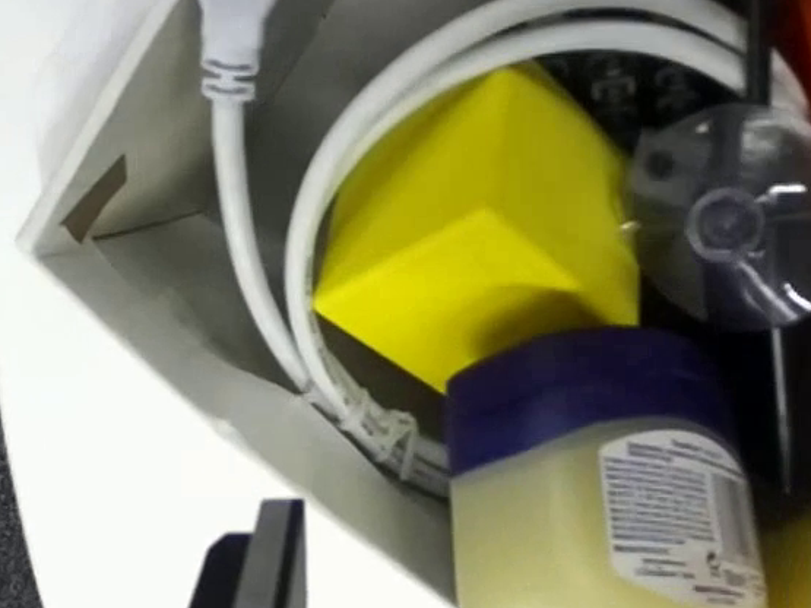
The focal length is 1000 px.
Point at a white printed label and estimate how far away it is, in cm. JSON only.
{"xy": [674, 485], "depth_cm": 18.0}
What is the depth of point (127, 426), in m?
0.325
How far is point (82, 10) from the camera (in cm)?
28.7
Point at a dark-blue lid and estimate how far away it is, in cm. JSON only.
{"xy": [589, 376], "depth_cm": 18.7}
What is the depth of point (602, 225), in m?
0.202
